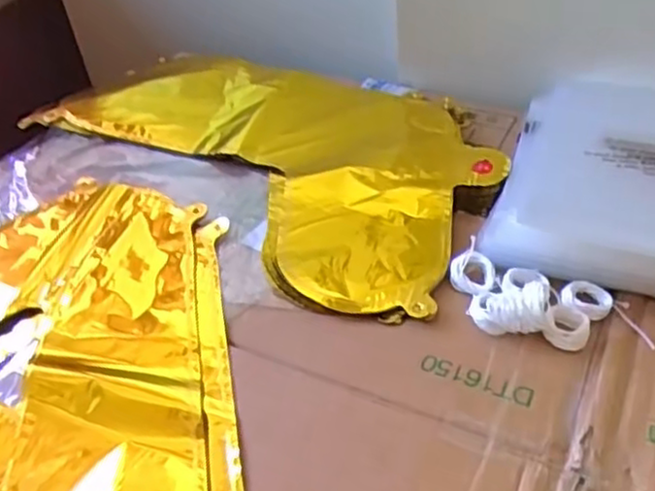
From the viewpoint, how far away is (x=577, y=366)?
1.326 ft

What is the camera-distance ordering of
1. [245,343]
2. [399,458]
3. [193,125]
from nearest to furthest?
[399,458] → [245,343] → [193,125]

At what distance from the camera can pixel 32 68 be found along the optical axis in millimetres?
1189

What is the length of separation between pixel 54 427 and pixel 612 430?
30.1 centimetres

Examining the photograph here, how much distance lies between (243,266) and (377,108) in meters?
0.213

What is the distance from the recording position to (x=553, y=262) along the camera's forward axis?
1.487 feet

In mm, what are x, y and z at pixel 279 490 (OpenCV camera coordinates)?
(-24, 121, 353)

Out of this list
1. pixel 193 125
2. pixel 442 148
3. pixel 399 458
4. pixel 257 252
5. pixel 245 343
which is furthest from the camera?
pixel 193 125

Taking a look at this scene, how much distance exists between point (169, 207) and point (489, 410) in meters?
0.281

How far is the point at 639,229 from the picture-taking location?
18.03 inches

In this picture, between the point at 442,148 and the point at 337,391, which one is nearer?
the point at 337,391

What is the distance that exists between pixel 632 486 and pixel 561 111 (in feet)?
1.047

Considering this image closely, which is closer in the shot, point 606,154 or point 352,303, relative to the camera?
point 352,303

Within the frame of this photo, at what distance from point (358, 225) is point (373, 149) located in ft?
0.319

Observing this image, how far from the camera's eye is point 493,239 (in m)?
0.463

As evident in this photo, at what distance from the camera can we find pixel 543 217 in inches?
18.57

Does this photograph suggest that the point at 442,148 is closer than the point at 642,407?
No

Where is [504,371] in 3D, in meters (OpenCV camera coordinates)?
(0.100, 0.071, 0.406)

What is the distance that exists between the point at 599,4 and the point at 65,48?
34.81 inches

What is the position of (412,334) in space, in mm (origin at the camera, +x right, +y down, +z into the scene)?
(52, 54, 432)

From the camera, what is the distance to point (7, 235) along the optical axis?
55.0 cm

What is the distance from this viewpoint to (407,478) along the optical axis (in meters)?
0.358

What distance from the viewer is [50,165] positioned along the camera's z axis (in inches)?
24.15
